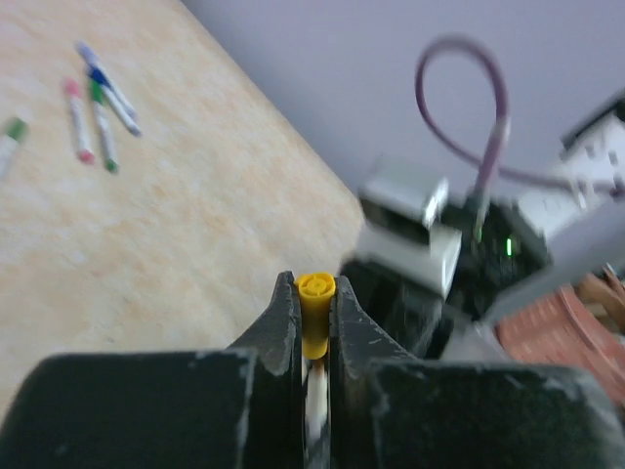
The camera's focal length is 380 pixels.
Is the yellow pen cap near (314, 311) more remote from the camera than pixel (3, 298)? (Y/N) N
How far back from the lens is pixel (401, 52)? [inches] 28.7 inches
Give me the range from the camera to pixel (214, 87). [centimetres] 68.3 centimetres
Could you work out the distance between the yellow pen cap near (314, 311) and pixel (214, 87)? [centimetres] 67.2 centimetres
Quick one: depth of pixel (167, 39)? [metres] 0.669 metres
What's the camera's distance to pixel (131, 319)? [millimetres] 342 millimetres
